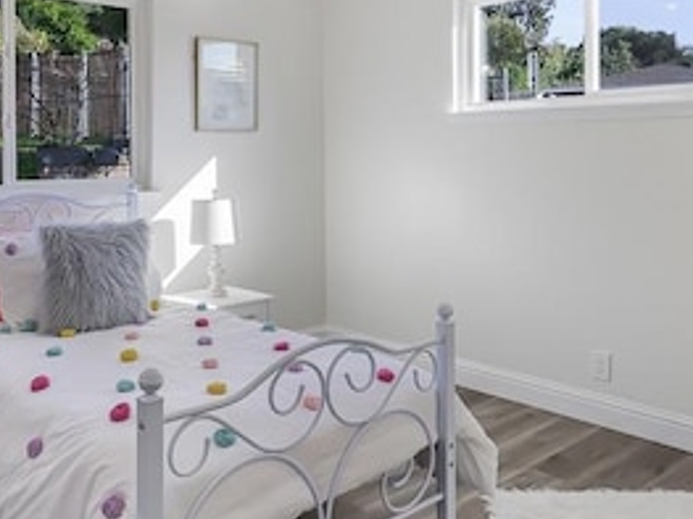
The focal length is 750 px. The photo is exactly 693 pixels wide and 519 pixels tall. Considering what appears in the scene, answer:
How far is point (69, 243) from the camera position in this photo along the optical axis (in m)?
3.34

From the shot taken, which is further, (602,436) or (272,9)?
(272,9)

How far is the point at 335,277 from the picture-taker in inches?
207

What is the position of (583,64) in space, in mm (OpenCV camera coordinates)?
(1246, -1040, 3869)

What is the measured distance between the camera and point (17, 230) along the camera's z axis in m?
3.73

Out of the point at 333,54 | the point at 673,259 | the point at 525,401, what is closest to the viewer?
the point at 673,259

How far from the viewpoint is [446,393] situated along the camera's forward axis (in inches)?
107

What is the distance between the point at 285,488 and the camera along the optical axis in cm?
223

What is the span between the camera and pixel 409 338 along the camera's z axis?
15.9 feet

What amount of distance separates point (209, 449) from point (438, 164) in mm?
2821

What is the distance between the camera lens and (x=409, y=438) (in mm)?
2642

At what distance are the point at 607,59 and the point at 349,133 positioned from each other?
6.00 ft

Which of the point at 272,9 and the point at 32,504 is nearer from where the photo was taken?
the point at 32,504

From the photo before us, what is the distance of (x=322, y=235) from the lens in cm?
528

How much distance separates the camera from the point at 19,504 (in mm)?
2277

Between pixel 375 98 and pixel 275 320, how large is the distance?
5.27 feet

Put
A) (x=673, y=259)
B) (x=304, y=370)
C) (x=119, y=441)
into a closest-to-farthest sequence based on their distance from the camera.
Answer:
(x=119, y=441)
(x=304, y=370)
(x=673, y=259)

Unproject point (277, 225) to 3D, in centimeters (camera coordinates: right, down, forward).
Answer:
(-46, -25, 501)

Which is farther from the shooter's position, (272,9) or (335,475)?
(272,9)

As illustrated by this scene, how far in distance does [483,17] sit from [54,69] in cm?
247

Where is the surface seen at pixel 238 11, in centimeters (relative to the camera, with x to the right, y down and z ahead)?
(-70, -160, 462)

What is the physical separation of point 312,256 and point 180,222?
1.08 meters

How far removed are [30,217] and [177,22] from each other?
1454 millimetres
